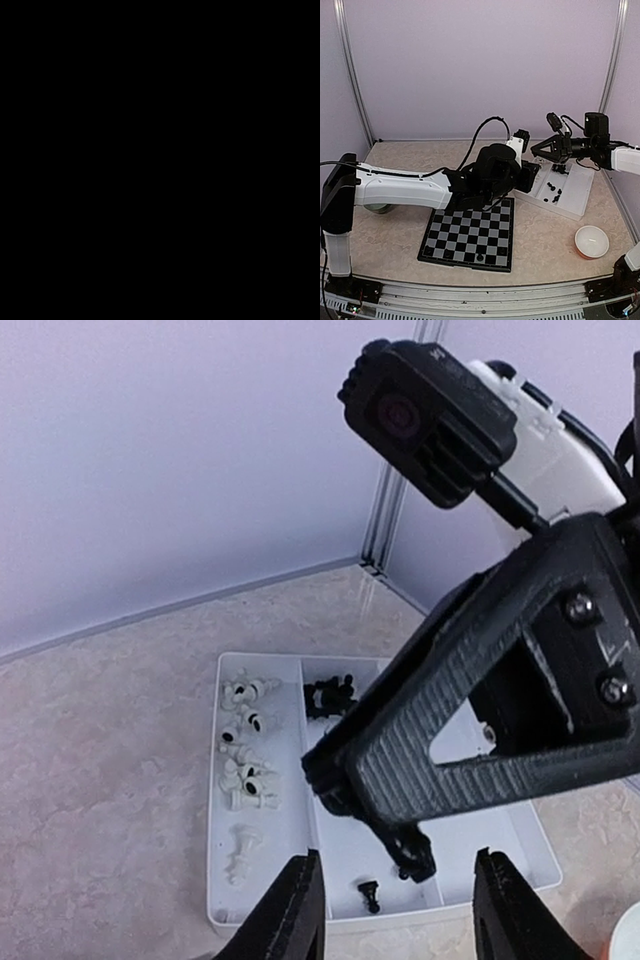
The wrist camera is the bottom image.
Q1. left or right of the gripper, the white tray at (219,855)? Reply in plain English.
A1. Left.

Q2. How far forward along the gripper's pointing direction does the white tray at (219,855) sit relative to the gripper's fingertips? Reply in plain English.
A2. Estimated 15.2 centimetres.

